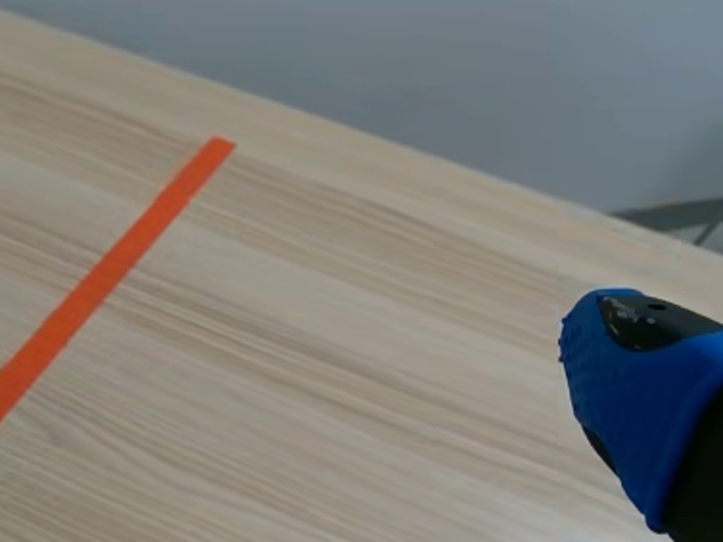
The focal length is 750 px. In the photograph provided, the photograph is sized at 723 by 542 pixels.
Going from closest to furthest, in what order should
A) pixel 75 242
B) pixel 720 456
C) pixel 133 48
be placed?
pixel 720 456, pixel 75 242, pixel 133 48

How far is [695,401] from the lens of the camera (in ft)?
0.279

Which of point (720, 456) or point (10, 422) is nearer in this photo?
point (720, 456)

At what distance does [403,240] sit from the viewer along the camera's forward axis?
19.30 inches

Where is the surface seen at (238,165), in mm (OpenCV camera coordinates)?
(-85, -72, 517)

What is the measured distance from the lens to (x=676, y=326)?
0.091 meters

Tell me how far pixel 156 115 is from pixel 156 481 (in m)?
0.288

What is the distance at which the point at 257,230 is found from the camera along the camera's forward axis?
47.7cm

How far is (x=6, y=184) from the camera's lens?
1.548 feet

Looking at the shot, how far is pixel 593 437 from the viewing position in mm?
105

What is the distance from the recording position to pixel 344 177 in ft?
1.719

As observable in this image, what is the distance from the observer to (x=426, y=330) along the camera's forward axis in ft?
1.450

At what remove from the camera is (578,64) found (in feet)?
3.969

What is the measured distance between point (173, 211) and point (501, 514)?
0.884 ft

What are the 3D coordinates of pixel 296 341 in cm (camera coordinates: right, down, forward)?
(-3.7, 4.0, 42.2)

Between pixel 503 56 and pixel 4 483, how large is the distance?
993 millimetres

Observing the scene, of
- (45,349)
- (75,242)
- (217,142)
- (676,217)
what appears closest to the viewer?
(45,349)

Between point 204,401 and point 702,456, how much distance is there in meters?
0.328

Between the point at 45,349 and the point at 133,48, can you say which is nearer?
the point at 45,349

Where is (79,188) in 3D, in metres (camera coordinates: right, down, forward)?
(-0.183, -0.053, 0.479)

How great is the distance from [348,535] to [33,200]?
0.944 feet

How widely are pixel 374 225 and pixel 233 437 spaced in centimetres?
18.1
